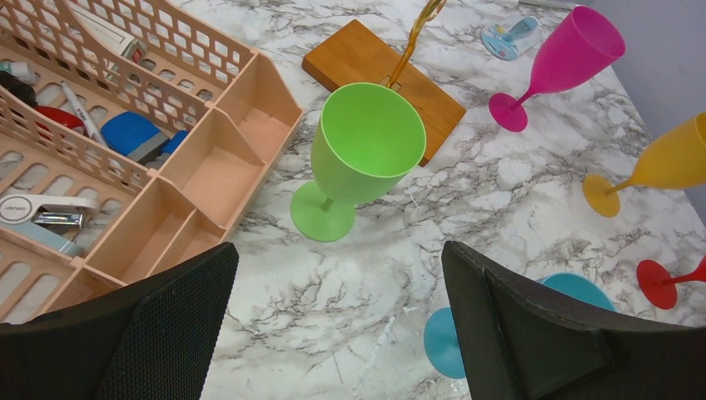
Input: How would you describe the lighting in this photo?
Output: Bright and fairly even
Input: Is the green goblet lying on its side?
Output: No, the green goblet is standing upright on its base.
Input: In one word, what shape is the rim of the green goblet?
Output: Circular
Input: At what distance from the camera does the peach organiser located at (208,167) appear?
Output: 36.0 cm
